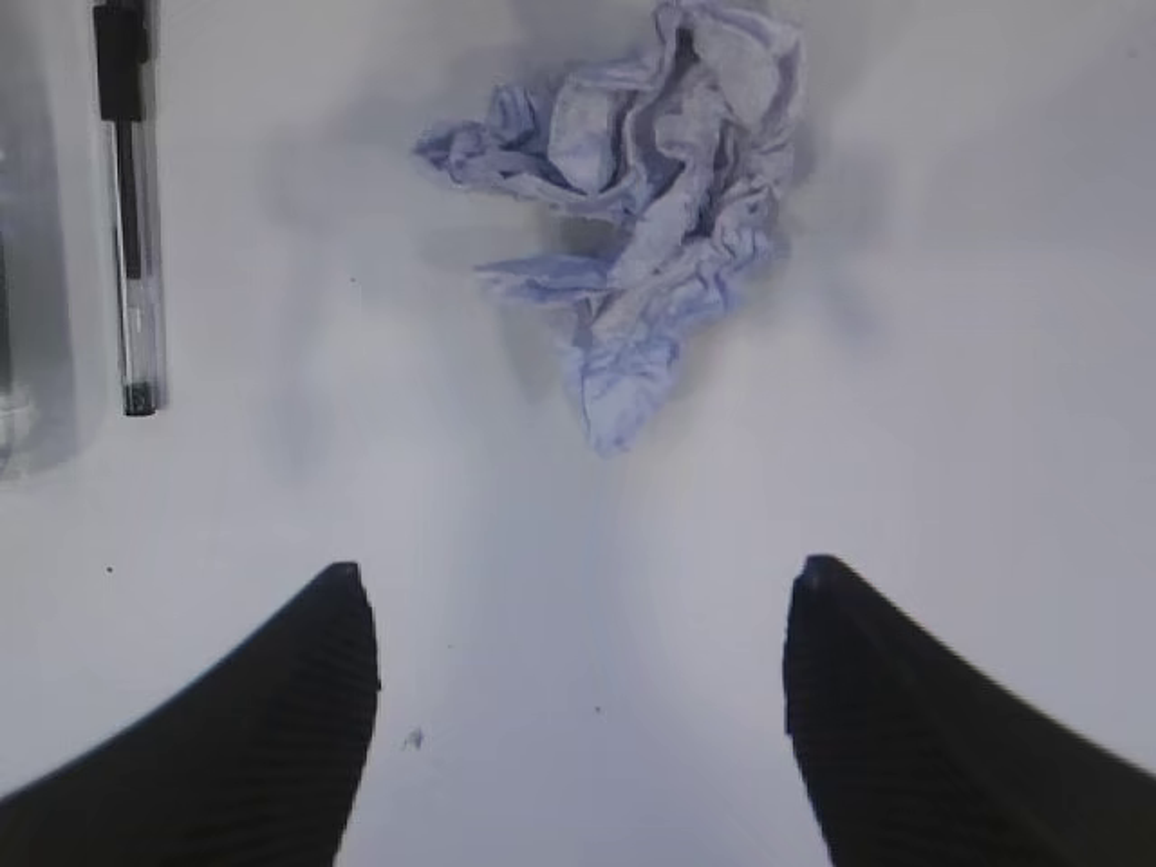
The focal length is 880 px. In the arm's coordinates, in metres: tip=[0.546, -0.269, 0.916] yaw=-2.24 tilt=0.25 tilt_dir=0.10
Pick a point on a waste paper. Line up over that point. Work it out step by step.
Waste paper: pixel (634, 197)
Going straight down, the gripper lands at: (637, 401)
Offset right in the picture ≈ -0.002 m
Offset up in the picture ≈ 0.049 m
Picture right, in the arm's axes = (cos(yaw), sin(yaw)) = (cos(-2.24), sin(-2.24)) = (-0.620, -0.784)
Picture up, in the arm's axes = (-sin(yaw), cos(yaw)) = (0.784, -0.620)
Move = offset right × picture right + offset up × picture up = -0.002 × (-0.620, -0.784) + 0.049 × (0.784, -0.620) = (0.040, -0.029) m
Goal = tip + move = (0.546, -0.269) + (0.040, -0.029) = (0.586, -0.298) m
Distance to move = √(0.040² + (-0.029)²) = 0.049 m
Lined up already (within 0.02 m)? 0.049 ≥ 0.02, so no
